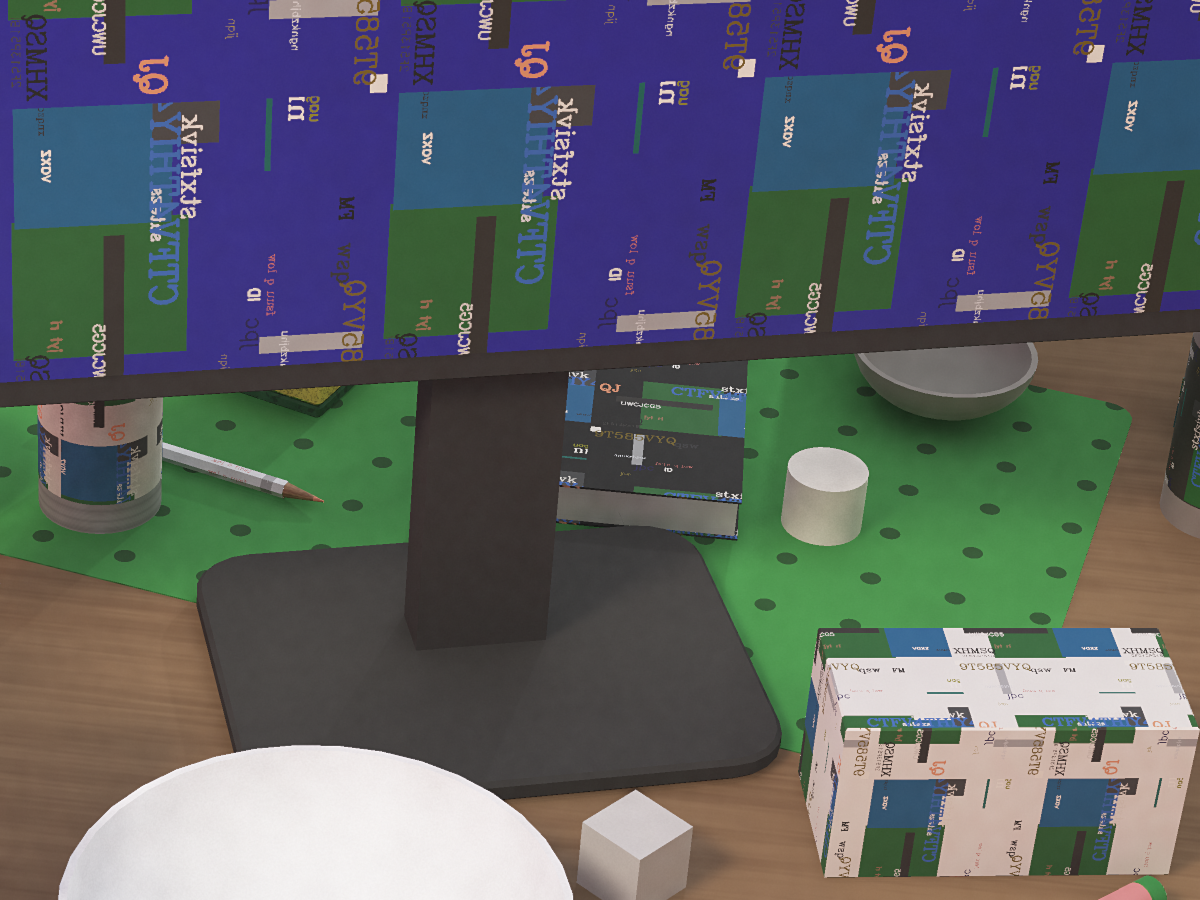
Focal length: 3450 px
Prompt: the depth at the box located at (995,752)?
Response: roughly 4.3 feet

Prompt: Along the viewing direction, how far away is the cylinder located at (824,496)?
Response: roughly 5.0 feet

Prompt: how far is the cylinder located at (824,496) from the block located at (634,851) in real life
Response: roughly 0.9 feet

Prompt: camera to the monitor located at (544,259) distance pls
Response: roughly 4.3 feet

